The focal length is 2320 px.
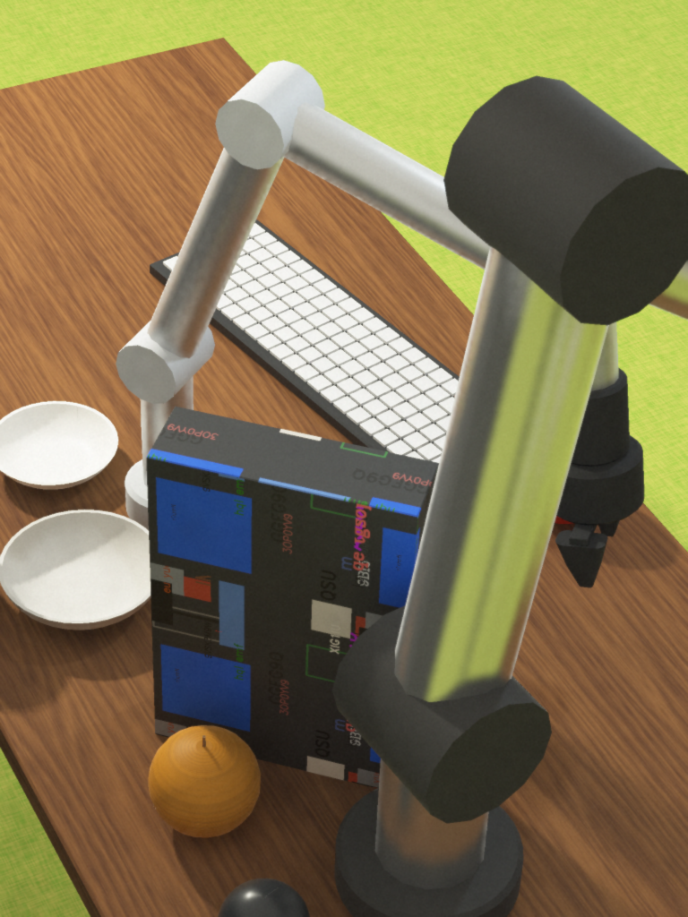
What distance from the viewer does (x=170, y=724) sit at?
5.847 feet

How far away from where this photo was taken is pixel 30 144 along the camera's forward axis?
7.935ft

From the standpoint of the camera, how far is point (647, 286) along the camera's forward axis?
134.7 cm

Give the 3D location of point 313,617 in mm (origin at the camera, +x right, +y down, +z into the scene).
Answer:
(-22, 114, 1663)

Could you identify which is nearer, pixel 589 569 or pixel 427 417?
pixel 589 569

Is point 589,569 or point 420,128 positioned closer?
point 589,569

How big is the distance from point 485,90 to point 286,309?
200.1 centimetres

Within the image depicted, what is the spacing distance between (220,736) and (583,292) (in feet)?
1.750

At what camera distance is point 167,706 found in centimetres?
177.0

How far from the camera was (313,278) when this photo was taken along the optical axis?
87.67 inches

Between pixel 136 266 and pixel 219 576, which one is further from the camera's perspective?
pixel 136 266

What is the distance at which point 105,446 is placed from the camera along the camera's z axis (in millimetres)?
2033

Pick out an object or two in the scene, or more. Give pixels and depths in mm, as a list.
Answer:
- keyboard (332, 349): 2143 mm
- bowl (78, 569): 1928 mm

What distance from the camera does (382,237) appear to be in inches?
90.97

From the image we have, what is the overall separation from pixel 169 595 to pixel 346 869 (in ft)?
0.772

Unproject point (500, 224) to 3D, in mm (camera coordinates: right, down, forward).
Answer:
(90, -134, 1330)

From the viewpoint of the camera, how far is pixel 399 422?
2.071 metres

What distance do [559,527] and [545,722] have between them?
0.452 m
